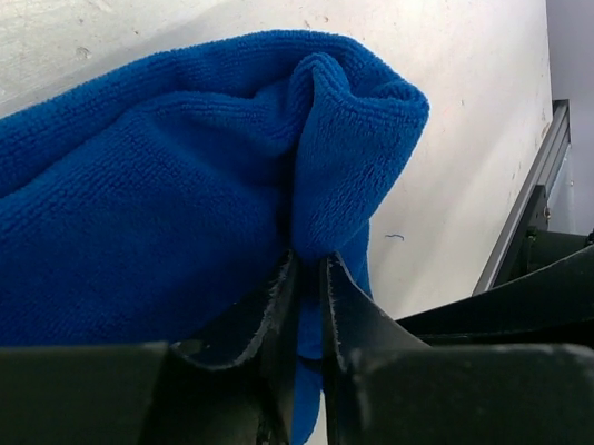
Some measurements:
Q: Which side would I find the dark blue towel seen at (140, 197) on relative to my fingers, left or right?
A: Left, judging by the image.
